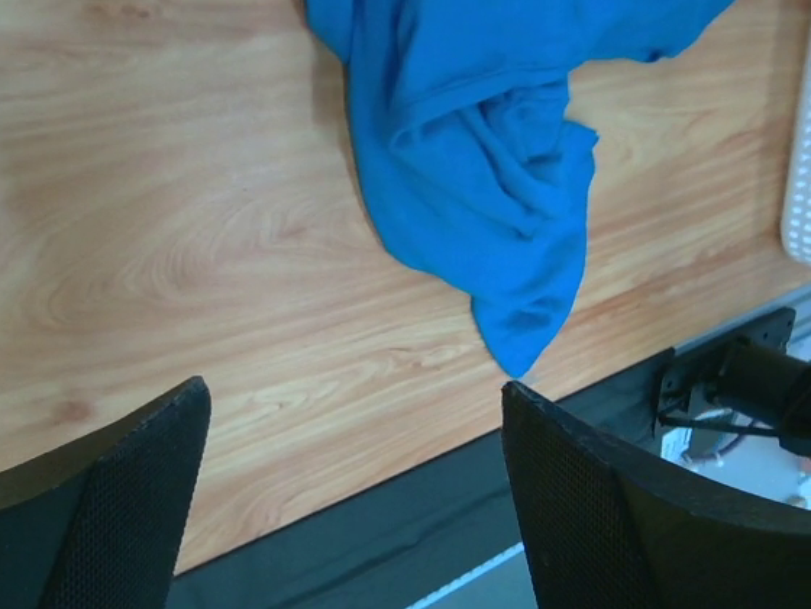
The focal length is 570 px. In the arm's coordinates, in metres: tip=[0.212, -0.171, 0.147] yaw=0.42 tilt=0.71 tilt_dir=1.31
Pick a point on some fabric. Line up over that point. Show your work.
Fabric: at (458, 52)
Where the gripper would land: (216, 278)
Error right in the image ~ 0.089 m
Error up in the image ~ 0.095 m
Image right, in the arm's axes = (cos(yaw), sin(yaw)) = (cos(0.42), sin(0.42)) = (0.913, 0.408)
Image up, in the arm's axes = (-sin(yaw), cos(yaw)) = (-0.408, 0.913)
Move = error right * image right + error up * image up = 0.089 * (0.913, 0.408) + 0.095 * (-0.408, 0.913) = (0.042, 0.123) m
Goal = tip + move = (0.212, -0.171) + (0.042, 0.123) = (0.254, -0.048) m
Length of the move = sqrt(0.042**2 + 0.123**2) = 0.130 m
Lined up to begin with (within 0.02 m)? 0.130 >= 0.02, so no
